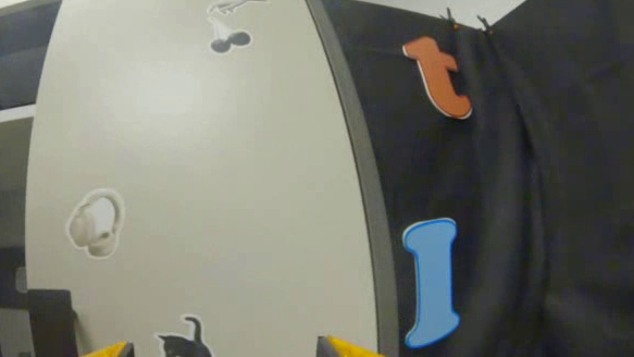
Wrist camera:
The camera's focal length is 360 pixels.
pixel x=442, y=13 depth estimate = 39.7 in.
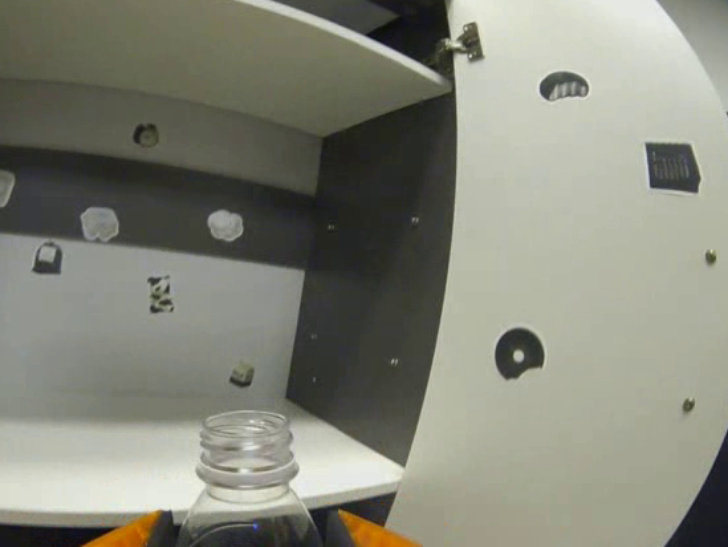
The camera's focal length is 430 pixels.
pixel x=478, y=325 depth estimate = 12.7 in.
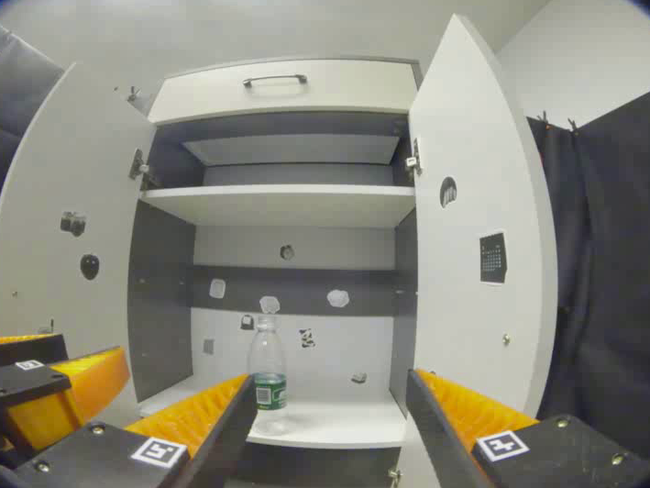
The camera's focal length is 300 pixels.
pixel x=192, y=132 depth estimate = 18.9 in.
